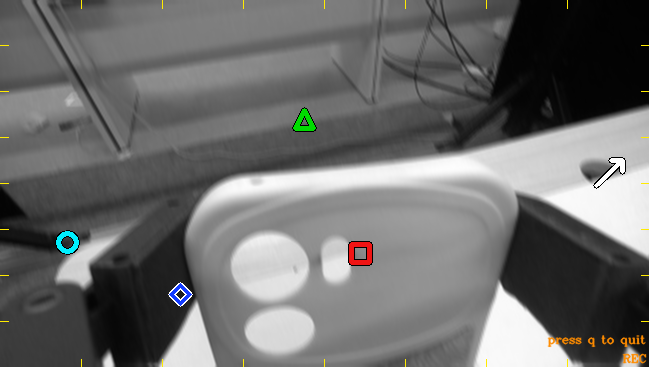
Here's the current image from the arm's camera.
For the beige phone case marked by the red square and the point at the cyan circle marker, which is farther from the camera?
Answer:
point at the cyan circle marker
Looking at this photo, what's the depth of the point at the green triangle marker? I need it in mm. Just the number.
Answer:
1613
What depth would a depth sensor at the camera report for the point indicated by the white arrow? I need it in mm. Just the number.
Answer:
378
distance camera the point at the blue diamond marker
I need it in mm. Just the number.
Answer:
77
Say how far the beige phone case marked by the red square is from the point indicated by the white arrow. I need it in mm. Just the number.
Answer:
448
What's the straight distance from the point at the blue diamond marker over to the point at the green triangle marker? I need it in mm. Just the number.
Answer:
1574
